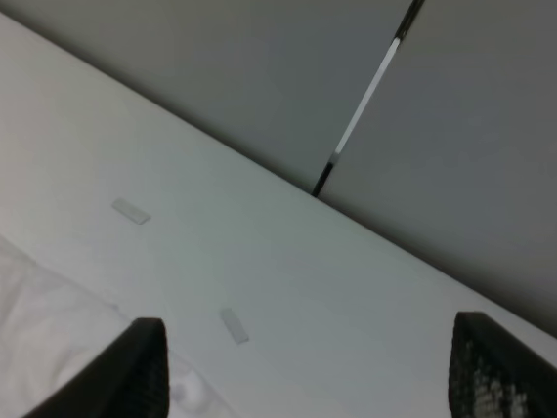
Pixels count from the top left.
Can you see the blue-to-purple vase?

no

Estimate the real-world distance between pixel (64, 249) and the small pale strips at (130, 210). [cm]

~6.5 cm

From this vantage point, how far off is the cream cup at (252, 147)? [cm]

no cream cup visible

